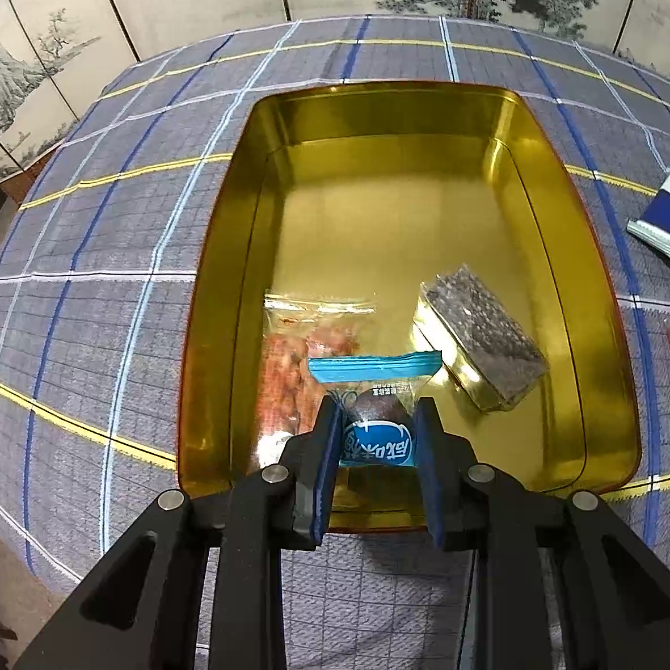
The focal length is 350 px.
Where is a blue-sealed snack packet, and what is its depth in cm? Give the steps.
Position in the image: (375, 389)
Edges: (375, 356), (381, 463)
Span in pixels = √((381 − 375)² + (463 − 356)²) = 107 px
Actual span ≈ 3.6 cm
Depth = focal length × actual span / span in pixels = 350 × 3.6 / 107 = 11.8 cm
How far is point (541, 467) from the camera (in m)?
0.143
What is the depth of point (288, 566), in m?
0.129
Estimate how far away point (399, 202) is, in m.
0.206
